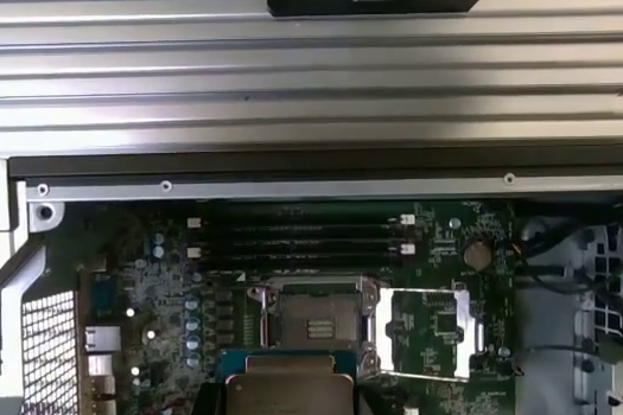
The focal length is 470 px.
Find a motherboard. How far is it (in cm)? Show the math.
Position in the image: (401, 285)
Edges: (87, 324), (514, 324)
Apparent size = 514 − 87 = 427 px
Actual size ≈ 30.4 cm
Depth = focal length × actual size / apparent size = 470 × 30.4 / 427 = 33.5 cm
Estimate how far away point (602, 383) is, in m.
0.265
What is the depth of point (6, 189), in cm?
18.7
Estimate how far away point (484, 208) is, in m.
0.336
